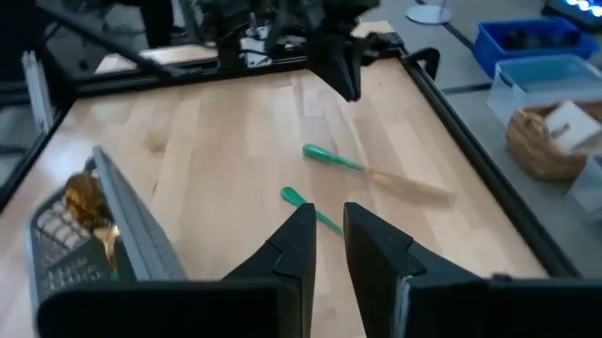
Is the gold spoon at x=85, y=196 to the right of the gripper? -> No
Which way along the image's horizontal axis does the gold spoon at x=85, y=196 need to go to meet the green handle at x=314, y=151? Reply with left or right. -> Right
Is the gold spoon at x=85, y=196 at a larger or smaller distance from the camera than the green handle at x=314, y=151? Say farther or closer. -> Closer
